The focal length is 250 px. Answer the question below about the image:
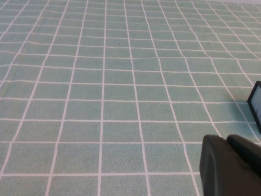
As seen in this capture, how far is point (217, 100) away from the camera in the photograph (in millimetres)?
358

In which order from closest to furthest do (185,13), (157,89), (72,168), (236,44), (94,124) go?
(72,168) < (94,124) < (157,89) < (236,44) < (185,13)

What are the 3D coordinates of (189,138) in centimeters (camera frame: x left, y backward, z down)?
(-7.2, -29.8, 4.4)

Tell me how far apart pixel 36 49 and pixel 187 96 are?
10.72 inches

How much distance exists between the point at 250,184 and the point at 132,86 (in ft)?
0.994

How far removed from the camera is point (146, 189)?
0.243 m

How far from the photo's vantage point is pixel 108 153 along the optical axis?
0.272 m

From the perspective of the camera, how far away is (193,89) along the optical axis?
37.5 cm

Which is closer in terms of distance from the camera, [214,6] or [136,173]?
[136,173]

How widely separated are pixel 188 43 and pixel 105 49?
0.547 feet

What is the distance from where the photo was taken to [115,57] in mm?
433

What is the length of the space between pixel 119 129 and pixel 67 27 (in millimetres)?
306

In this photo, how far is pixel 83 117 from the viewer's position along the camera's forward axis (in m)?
0.313

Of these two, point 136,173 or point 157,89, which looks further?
point 157,89

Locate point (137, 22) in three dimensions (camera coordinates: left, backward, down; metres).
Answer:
(-0.019, -0.560, -0.179)

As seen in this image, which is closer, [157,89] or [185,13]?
[157,89]

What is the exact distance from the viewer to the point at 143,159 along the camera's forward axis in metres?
0.269

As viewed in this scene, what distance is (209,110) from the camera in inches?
13.33

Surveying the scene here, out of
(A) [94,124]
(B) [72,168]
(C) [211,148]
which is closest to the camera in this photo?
(C) [211,148]

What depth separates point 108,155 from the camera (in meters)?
0.271

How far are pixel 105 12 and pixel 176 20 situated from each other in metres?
0.169

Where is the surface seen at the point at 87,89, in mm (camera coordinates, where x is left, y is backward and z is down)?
(60, -358, -17)

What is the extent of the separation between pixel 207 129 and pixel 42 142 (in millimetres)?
199
